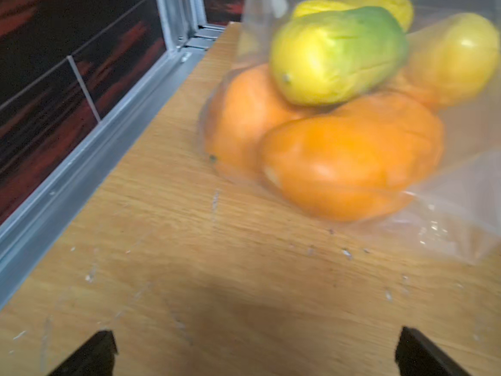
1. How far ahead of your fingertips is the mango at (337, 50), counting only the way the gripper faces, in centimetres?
9.7 centimetres.
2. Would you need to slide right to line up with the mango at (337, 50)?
Yes.
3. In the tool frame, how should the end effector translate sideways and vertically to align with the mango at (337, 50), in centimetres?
Right by 4.4 centimetres, then up by 7.6 centimetres.
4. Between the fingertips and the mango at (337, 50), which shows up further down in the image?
The fingertips.
